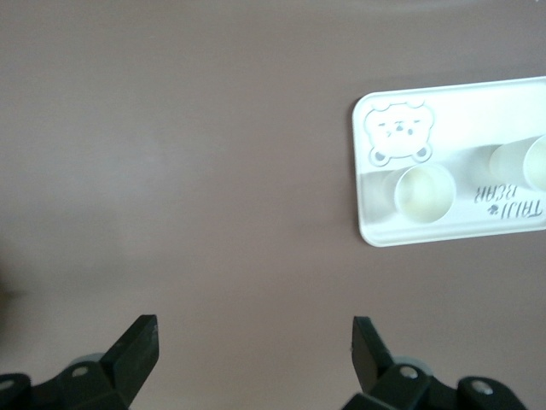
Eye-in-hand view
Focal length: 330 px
Looking at the wrist feed, should the fingers be moved up or down to point at the tray located at (450, 127)?
[1] up
[2] down

1

How far should the end effector advance along its axis to be level with the cup located at (421, 191)?
[1] 333 millimeters
[2] 1599 millimeters
[3] 730 millimeters

1

How far does the hand need to go straight ahead to be even with the tray located at (450, 127)?
[1] 330 millimeters
[2] 511 millimeters
[3] 213 millimeters

1

Which direction, left or right, aligns the end effector with the cup located at (421, 191)?
[1] left
[2] right

2

Find how much the cup located at (421, 191) is above or below the end effector axis, per the wrist camera.
[1] 59 millimeters up
[2] 59 millimeters down

1

how much to nudge the hand left or right for the tray located at (450, 127)
[1] 264 millimeters to the left
[2] 264 millimeters to the right

2

